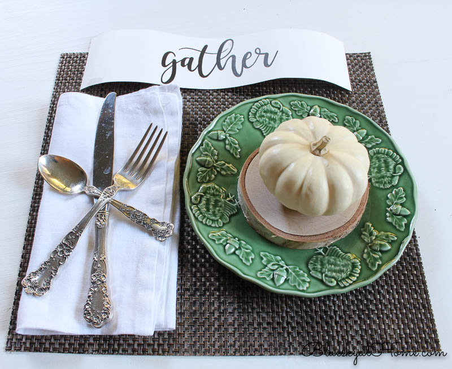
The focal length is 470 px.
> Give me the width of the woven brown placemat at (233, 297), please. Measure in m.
About 0.373 m across.
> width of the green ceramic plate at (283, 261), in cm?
My estimate is 20.8 cm.
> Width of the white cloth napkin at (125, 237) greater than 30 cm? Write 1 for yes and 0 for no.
0
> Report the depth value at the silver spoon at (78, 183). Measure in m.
It's about 0.428 m away.
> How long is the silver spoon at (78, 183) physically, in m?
Somewhere around 0.137 m.
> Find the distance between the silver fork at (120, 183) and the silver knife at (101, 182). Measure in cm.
Somewhere around 1.7 cm.
